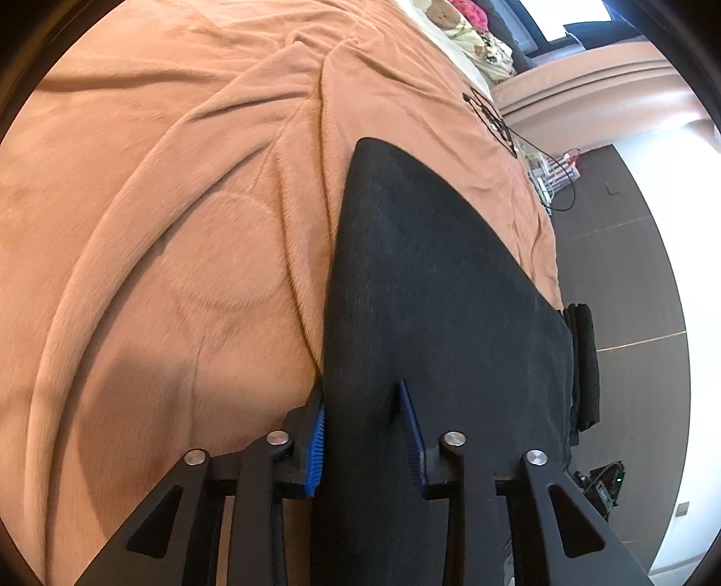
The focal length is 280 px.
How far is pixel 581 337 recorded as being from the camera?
0.492m

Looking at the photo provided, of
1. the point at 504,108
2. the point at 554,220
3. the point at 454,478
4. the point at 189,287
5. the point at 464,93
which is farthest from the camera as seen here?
the point at 554,220

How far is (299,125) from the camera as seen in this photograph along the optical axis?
0.135 m

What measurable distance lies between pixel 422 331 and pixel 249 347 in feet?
0.274

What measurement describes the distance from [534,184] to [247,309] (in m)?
1.706

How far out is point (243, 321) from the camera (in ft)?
0.324

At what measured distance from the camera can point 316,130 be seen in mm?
143

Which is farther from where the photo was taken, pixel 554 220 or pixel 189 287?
pixel 554 220

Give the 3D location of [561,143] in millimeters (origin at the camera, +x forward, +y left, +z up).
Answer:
(1168, -1274, 1071)

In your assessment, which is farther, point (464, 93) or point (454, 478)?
point (464, 93)

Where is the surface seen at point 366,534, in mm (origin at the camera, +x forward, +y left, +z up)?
(88, -3, -92)

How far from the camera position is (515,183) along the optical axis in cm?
46.4

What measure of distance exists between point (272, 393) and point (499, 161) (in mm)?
520

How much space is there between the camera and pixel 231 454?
67 millimetres

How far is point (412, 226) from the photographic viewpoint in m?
0.155

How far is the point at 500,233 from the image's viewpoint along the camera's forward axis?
0.344m

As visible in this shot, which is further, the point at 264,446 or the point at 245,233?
the point at 245,233

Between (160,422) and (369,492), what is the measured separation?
0.275 ft

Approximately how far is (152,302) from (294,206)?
2.97 inches

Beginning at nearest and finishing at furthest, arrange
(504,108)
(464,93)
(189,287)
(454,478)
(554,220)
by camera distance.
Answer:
(454,478)
(189,287)
(464,93)
(504,108)
(554,220)

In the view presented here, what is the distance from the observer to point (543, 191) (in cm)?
133.0

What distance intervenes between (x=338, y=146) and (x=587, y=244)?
1.786 metres

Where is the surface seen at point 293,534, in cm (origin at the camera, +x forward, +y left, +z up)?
(8.9, 2.9, -9.6)
